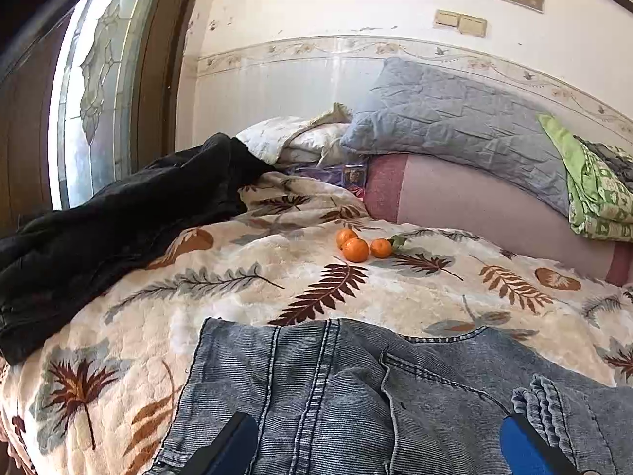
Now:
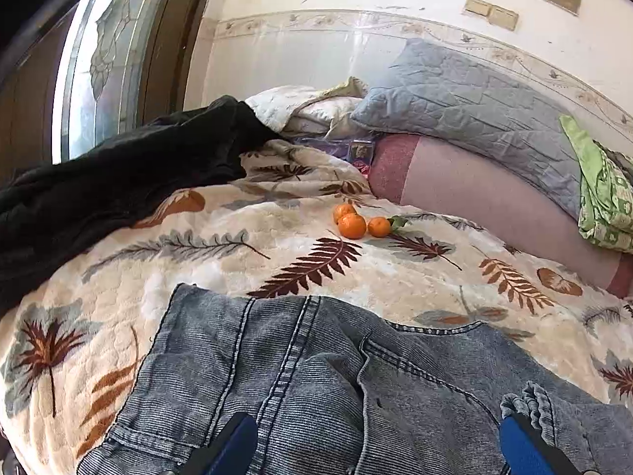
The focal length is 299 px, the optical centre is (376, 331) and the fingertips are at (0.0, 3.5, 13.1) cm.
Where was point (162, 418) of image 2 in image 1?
[208, 439]
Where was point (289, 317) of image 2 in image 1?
[314, 340]
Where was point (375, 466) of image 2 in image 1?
[407, 458]
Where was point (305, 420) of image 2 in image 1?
[342, 425]
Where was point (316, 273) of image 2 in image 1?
[328, 298]
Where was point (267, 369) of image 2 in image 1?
[300, 387]
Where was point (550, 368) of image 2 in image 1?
[555, 361]
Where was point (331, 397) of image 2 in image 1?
[362, 404]
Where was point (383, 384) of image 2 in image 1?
[404, 390]
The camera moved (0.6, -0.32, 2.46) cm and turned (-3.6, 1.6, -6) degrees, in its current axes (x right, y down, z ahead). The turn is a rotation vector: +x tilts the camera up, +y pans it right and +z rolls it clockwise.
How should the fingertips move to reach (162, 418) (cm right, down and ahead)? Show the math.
In image 1: (208, 439)
Lens distortion: too large to triangulate
Estimated depth ≈ 12.6 cm
Right of the camera ≈ -11.6 cm
Down from the camera ≈ 4.7 cm
Offset = (right, down, depth) - fingertips = (-11.6, 4.7, 12.6) - (0.0, 3.5, 13.1) = (-11.6, 1.2, -0.5) cm
Between the fingers? no
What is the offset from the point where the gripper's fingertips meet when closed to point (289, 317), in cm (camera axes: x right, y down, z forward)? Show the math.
In image 1: (314, 340)
Lens distortion: too large to triangulate
Estimated depth ≈ 19.0 cm
Right of the camera ≈ -5.7 cm
Down from the camera ≈ -0.9 cm
Offset = (right, down, depth) - fingertips = (-5.7, -0.9, 19.0) - (0.0, 3.5, 13.1) = (-5.7, -4.4, 5.9) cm
Between the fingers? no
